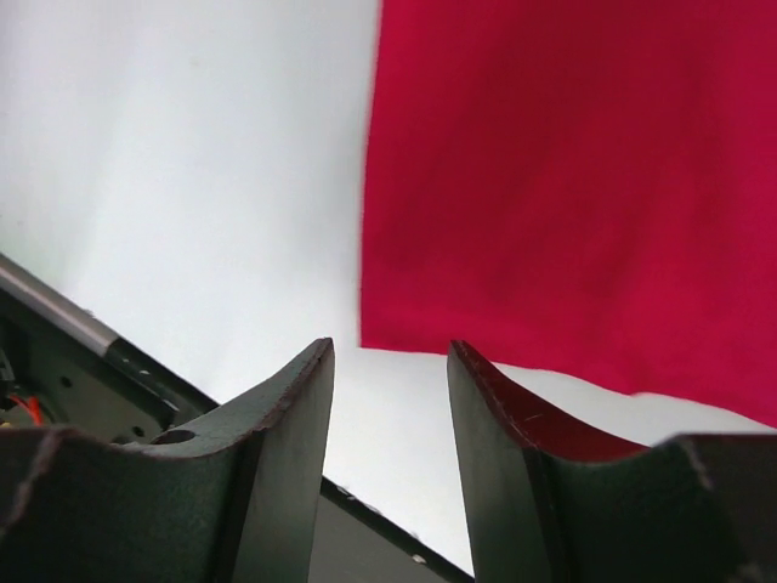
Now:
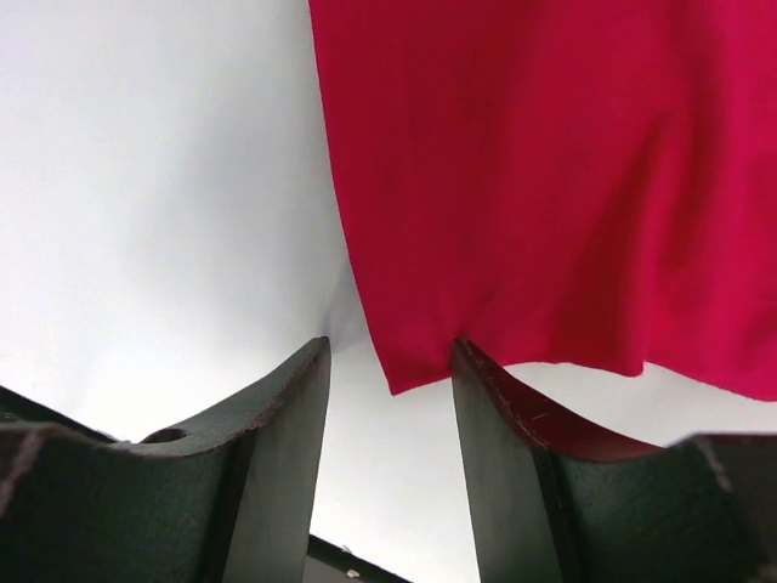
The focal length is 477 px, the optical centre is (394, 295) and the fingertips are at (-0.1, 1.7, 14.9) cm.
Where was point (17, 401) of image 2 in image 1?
[167, 375]
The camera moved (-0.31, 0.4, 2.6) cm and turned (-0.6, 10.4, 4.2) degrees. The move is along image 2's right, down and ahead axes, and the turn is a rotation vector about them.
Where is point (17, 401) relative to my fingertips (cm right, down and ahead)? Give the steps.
Match in image 1: (167, 375)
Lens distortion: too large to triangulate
Depth by eye ≈ 16.7 cm
Right of the camera ≈ -13.4 cm
Down from the camera ≈ 3.8 cm
Offset = (right, down, depth) − fingertips = (-13.4, 3.8, 16.7) − (-0.1, 1.7, 14.9) = (-13.3, 2.1, 1.8) cm
Between the fingers? no
